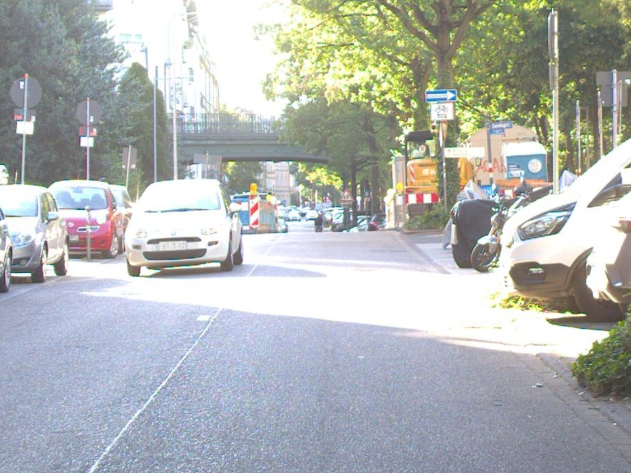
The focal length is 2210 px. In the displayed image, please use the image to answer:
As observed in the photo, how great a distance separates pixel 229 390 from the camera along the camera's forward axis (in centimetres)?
1582

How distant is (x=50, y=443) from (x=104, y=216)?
97.3 feet

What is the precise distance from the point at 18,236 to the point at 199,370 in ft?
42.7

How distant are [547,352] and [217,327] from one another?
170 inches

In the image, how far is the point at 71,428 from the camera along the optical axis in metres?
13.7

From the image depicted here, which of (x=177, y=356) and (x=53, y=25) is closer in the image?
(x=177, y=356)

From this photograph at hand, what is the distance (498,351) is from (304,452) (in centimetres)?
720

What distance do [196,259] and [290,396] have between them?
64.2 feet

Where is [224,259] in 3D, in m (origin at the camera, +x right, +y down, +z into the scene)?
(-1.44, 0.36, 35.02)

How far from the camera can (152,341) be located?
67.7 feet

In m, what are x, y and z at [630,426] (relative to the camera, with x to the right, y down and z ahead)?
(1.92, 1.15, 13.41)

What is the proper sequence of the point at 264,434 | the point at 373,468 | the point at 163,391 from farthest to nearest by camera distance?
the point at 163,391 > the point at 264,434 > the point at 373,468

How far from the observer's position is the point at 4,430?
13.7 m

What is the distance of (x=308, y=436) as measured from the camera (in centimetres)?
1296

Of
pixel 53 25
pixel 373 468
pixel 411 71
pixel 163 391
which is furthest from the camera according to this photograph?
pixel 53 25

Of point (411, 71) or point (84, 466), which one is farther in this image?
point (411, 71)

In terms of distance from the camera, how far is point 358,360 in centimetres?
1836

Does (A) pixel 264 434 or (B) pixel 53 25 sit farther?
(B) pixel 53 25

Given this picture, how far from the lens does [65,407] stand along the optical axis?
48.8 feet

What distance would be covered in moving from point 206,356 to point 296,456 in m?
6.83

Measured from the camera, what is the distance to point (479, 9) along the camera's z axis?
194ft

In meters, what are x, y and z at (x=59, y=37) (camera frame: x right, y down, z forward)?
(-8.47, -6.55, 73.33)

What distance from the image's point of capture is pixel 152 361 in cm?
1840
